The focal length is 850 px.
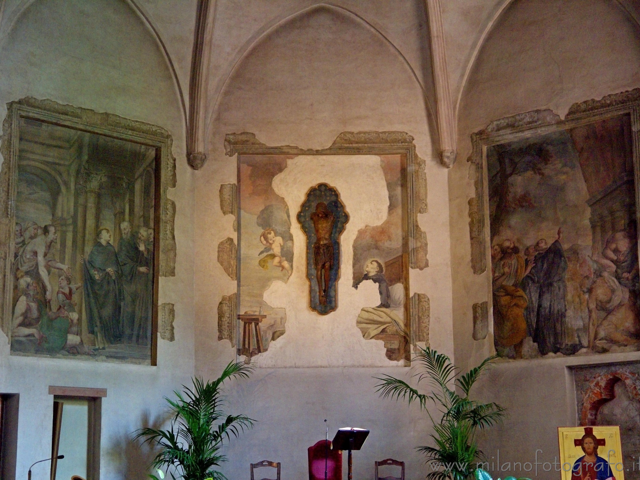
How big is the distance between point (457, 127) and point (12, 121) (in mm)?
7179

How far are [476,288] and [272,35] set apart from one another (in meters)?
5.65

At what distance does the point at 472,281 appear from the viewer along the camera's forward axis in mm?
13872

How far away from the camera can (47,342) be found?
12.1m

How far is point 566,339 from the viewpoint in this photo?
12.7 m

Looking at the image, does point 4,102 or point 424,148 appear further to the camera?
point 424,148

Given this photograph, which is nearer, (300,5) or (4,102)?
(4,102)

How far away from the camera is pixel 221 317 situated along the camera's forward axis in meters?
14.0

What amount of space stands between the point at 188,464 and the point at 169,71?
6531 mm

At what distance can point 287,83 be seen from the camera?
14890mm

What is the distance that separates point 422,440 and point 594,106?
5833 millimetres

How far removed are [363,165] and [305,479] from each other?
529 cm

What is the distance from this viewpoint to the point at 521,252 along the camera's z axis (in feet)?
44.3

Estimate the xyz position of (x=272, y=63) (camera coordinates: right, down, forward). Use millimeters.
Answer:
(-835, -3106, 14944)

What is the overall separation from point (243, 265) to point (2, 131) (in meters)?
4.36

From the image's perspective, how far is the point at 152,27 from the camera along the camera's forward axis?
46.5 feet

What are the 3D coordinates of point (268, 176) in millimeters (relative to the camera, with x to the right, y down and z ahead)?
(-881, -1080, 14561)

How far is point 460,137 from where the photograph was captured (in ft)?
47.8

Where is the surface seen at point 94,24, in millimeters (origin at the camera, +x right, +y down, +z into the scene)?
(-3603, -3453, 13603)

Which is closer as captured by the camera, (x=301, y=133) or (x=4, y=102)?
(x=4, y=102)

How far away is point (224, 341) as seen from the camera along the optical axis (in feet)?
45.6
